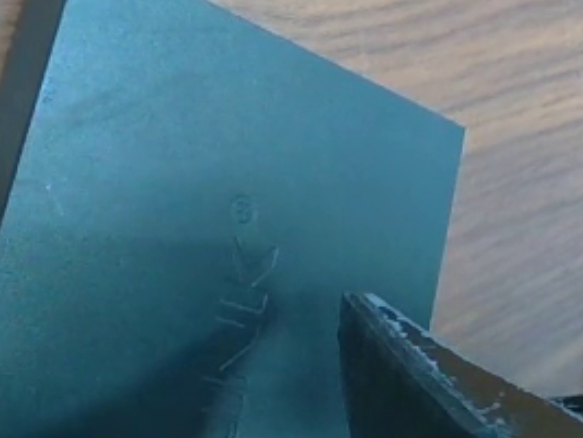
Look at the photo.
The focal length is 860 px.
> Say whether the switch at pixel 189,296 sits closer to the lens than the spot at 503,58 does.
yep
> Range to the spot at 53,290 (m)?
Its depth is about 0.134 metres.
> The spot at 82,101 is how far from the camera (m)?
I'd estimate 0.138 metres.
> When you look at this picture and think about how far things are from the camera, which would you say is nearer, the spot at 540,342 or the spot at 397,187?
That would be the spot at 397,187.
> Depth of the spot at 577,342 from the viewer (m)?
Approximately 0.264 metres.
> Let me check the distance from the switch at pixel 189,296 to the spot at 82,101. Use m.
Somewhere around 0.039 metres.
> Let me know the depth of the spot at 327,312. Use m.
The depth is 0.171 metres.
> Checking: how far is the spot at 503,58 from the spot at 53,290 (m)?
It comes to 0.160 metres.
